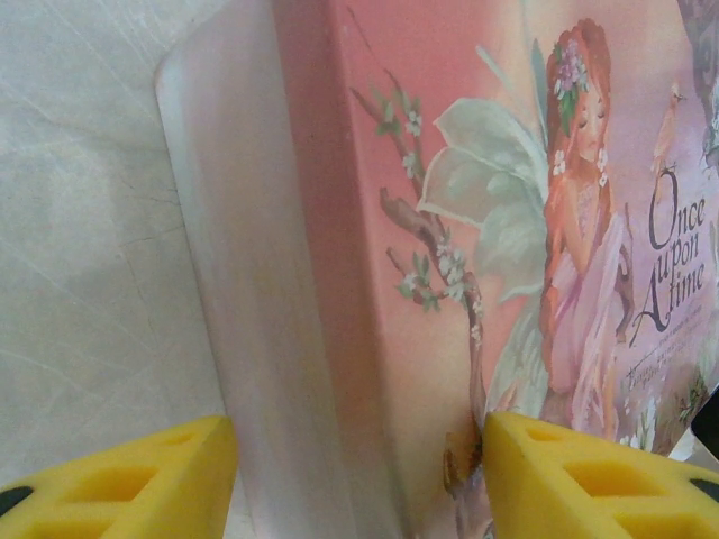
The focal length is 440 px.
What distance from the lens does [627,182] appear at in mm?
121

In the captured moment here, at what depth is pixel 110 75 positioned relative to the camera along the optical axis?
114 mm

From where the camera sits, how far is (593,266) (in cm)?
11.4

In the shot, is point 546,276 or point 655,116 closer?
point 546,276

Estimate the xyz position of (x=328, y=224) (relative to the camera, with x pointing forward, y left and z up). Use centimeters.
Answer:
(6.8, 0.4, 0.7)

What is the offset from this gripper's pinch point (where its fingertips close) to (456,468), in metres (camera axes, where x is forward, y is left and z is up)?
(-0.010, -0.019, -0.002)

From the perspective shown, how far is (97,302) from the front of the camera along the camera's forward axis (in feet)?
0.389

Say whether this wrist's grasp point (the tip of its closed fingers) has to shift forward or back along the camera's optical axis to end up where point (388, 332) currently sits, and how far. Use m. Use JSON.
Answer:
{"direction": "back", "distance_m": 0.024}

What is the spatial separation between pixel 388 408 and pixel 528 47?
0.072m

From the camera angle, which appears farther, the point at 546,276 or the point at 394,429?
the point at 546,276

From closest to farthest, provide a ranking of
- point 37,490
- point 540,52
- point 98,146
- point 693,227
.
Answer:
point 37,490, point 540,52, point 98,146, point 693,227

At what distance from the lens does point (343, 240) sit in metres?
0.067

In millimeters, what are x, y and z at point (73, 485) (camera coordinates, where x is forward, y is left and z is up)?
(64, 41, -31)

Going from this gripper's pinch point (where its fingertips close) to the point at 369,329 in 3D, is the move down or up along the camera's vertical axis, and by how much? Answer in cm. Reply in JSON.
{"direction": "up", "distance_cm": 2.6}

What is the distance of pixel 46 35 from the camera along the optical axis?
10.5 cm

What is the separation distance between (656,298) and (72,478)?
0.169 meters

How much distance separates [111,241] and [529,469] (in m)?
0.113

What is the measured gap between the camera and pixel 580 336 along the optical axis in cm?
11.4

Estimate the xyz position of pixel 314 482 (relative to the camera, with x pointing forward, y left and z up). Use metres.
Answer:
(0.093, 0.008, -0.045)

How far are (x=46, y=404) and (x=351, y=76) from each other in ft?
0.374

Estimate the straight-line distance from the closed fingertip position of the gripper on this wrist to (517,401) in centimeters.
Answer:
3.6

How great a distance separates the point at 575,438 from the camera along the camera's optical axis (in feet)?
0.249

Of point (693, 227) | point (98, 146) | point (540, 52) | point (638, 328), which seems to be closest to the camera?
point (540, 52)

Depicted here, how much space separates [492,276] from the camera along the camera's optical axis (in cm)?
8.5

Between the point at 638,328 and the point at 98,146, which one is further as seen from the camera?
the point at 638,328

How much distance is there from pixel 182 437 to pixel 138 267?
0.062 m

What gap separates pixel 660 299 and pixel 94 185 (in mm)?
181
